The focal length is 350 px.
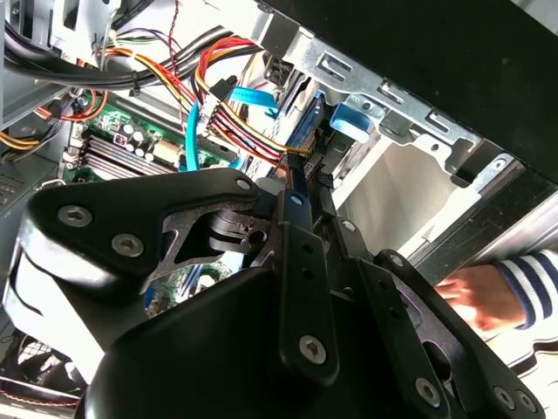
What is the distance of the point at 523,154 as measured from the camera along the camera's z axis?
131 millimetres

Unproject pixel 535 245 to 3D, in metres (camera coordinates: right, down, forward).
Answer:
(0.287, 0.042, 0.379)

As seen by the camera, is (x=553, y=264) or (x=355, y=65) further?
(x=553, y=264)

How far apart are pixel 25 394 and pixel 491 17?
16.74 inches

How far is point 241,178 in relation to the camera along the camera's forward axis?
115 mm

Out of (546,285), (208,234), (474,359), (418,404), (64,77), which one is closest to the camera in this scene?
(418,404)

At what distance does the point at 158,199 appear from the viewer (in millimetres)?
88

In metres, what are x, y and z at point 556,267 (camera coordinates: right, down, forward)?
(0.298, 0.064, 0.365)

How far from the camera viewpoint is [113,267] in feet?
0.222

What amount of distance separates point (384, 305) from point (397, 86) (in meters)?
0.079

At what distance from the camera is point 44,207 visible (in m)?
0.072

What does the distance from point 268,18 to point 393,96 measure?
5.3 cm

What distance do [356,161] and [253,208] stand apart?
70 mm

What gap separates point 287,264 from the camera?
84 mm

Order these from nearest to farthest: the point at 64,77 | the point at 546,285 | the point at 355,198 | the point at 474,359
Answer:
1. the point at 474,359
2. the point at 64,77
3. the point at 355,198
4. the point at 546,285

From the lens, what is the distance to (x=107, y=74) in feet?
0.754

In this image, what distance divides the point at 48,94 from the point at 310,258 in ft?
0.814

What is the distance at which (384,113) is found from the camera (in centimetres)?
14.1

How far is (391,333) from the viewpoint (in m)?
0.078

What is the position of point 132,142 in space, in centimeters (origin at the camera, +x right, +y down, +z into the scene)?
(-13.2, -5.9, 31.1)

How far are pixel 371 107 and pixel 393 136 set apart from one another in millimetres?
18

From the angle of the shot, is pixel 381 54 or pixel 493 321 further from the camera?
pixel 493 321

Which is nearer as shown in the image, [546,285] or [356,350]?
[356,350]
